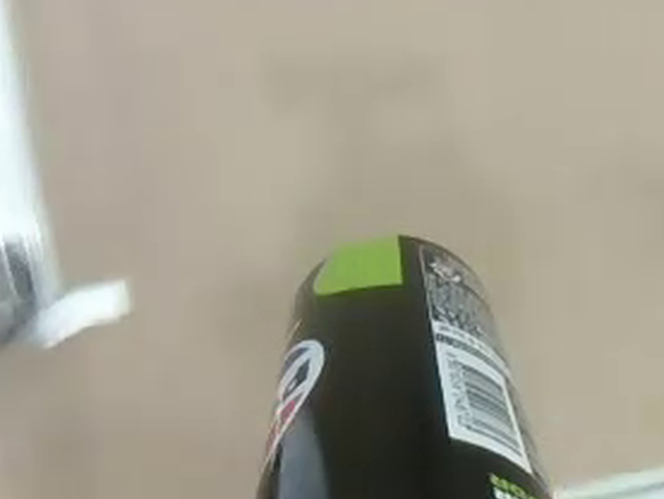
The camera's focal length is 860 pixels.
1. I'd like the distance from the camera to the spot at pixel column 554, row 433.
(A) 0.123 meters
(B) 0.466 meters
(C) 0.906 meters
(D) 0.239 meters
B
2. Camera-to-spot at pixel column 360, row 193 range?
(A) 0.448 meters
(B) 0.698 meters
A
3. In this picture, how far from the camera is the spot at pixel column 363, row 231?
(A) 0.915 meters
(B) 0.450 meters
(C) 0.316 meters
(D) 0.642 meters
B
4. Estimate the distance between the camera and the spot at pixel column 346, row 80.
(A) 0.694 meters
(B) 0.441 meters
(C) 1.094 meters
B
